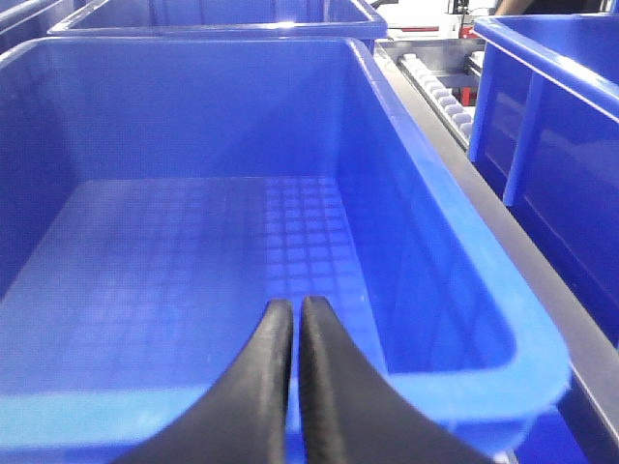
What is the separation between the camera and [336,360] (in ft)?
0.283

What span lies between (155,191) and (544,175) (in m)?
0.395

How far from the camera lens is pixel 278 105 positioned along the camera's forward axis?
20.29 inches

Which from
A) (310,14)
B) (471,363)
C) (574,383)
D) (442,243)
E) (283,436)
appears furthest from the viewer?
(310,14)

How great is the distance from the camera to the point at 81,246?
1.489ft

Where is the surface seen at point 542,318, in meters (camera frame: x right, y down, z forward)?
(0.085, 0.038, 0.167)

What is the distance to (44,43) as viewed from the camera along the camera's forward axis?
1.517 ft

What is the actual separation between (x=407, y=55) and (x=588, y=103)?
27.77 inches

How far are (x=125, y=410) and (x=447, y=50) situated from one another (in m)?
1.047

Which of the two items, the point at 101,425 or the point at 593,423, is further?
the point at 593,423

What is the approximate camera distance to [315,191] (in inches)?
20.87

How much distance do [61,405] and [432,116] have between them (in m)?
0.586

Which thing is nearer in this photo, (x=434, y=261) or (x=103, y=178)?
(x=434, y=261)

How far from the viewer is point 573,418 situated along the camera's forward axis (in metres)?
0.303

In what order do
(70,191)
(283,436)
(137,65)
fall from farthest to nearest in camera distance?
(70,191), (137,65), (283,436)

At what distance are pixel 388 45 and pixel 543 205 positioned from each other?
66.7 cm

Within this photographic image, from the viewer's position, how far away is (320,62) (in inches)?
19.40

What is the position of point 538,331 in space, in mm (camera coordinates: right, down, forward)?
(81, 41, 163)

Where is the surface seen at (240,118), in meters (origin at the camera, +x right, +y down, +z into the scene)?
(-0.062, -0.101, 0.521)

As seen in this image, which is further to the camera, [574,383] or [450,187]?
[574,383]

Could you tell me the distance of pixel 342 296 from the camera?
1.289 ft

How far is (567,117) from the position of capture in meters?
0.397

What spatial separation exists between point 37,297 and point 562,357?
385 mm
